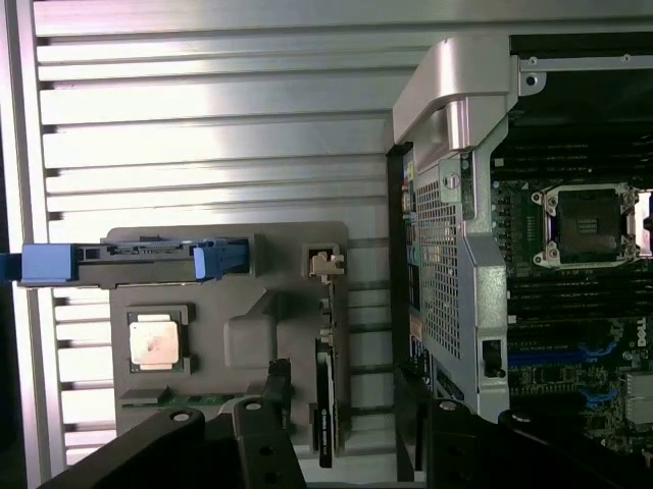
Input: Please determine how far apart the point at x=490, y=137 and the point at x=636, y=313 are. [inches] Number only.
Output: 9.9
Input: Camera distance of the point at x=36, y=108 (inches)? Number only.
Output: 14.6
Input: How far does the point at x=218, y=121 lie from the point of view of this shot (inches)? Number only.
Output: 14.6
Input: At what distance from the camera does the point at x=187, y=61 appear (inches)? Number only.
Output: 14.5
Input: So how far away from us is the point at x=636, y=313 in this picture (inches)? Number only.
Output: 13.7
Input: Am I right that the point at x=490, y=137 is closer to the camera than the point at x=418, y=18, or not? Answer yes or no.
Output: Yes
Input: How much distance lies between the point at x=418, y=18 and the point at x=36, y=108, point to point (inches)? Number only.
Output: 14.4
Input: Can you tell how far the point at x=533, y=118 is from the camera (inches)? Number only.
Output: 13.2
